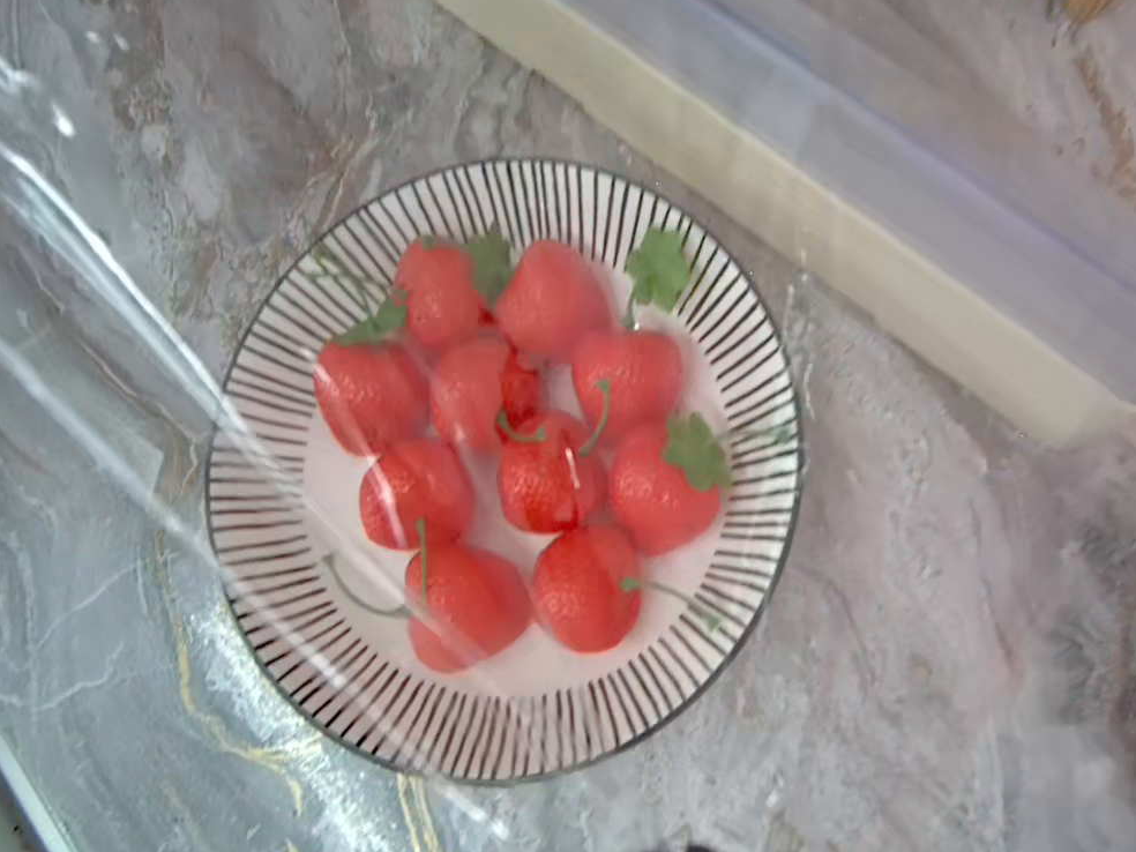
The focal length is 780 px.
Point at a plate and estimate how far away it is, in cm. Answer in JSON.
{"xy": [543, 708], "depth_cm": 26.3}
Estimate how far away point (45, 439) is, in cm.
31.3
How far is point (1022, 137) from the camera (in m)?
0.325
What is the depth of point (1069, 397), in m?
0.257
